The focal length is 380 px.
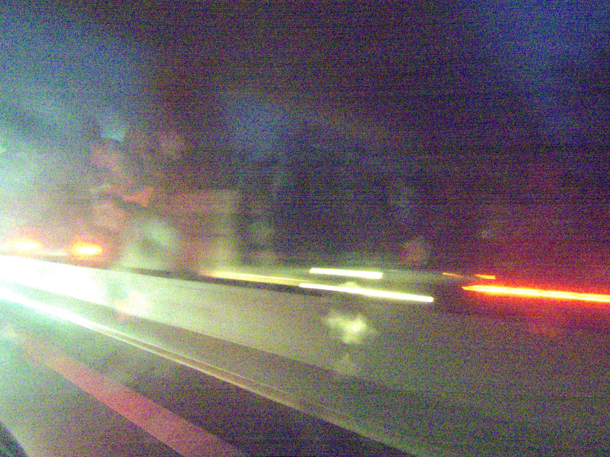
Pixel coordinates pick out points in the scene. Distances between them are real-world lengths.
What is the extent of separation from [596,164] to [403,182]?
1810 centimetres

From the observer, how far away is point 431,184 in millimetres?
41915

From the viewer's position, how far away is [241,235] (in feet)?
173

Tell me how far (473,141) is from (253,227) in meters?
39.1

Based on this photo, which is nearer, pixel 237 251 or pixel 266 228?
pixel 237 251

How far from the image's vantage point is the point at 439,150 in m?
14.8

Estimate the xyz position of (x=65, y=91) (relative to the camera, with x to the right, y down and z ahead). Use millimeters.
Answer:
(-797, -442, 1224)

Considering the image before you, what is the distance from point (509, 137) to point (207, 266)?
53.3ft

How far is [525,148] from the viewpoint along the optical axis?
63.9ft

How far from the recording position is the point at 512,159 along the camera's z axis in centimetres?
2171

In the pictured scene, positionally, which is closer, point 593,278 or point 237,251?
point 593,278

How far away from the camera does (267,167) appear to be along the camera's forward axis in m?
49.5

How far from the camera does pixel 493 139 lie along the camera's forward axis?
17691mm

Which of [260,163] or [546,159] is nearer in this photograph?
[546,159]

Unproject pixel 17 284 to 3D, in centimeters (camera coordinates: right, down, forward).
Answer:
(-709, 133, 902)

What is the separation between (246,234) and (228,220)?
389 centimetres

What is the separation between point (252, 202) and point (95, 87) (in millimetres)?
49300

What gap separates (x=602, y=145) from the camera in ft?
118

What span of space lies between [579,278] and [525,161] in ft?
62.3

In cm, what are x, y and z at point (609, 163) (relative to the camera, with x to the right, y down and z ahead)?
(2695, -565, 3522)

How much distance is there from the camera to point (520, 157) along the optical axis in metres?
21.1

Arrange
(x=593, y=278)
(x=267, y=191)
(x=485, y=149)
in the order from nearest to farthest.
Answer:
(x=593, y=278) < (x=485, y=149) < (x=267, y=191)

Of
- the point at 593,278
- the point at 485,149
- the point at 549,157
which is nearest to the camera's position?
the point at 593,278
